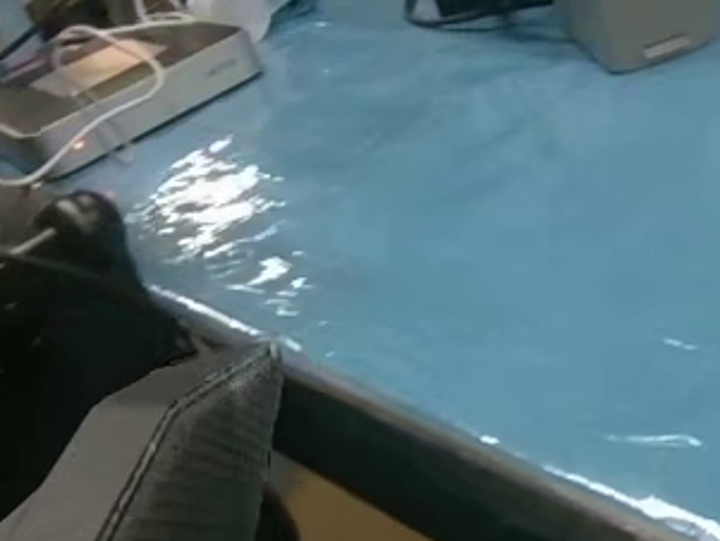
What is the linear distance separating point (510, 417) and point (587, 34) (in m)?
0.346

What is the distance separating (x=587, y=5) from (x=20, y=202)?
34.6cm

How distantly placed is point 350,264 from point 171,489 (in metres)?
0.404

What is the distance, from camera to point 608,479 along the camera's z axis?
287 mm

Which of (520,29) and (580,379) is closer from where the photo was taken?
(580,379)

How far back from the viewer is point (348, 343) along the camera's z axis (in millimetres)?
417

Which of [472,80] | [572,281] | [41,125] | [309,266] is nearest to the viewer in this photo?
[572,281]

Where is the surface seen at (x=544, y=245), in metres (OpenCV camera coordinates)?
(0.087, -0.012, 0.431)

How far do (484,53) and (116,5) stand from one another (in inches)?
17.59

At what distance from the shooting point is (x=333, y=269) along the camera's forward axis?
48.1 cm

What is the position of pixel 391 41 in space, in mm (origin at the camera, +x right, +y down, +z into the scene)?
(28, -187, 775)

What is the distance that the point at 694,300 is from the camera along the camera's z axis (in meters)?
0.354

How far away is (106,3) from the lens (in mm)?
965

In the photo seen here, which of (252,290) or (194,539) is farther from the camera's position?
(252,290)

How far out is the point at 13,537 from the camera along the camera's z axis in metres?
0.072

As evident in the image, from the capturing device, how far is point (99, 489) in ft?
0.245

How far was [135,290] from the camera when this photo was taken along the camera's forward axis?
0.457m

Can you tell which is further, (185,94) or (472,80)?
(185,94)

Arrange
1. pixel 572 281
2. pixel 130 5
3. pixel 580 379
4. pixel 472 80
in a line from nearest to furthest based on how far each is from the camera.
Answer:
pixel 580 379
pixel 572 281
pixel 472 80
pixel 130 5

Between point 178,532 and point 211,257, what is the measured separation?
1.542ft

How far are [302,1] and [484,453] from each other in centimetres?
73.6

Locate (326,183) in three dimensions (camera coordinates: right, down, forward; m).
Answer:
(-0.018, -0.053, 0.578)

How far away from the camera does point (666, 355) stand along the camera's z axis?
331 millimetres
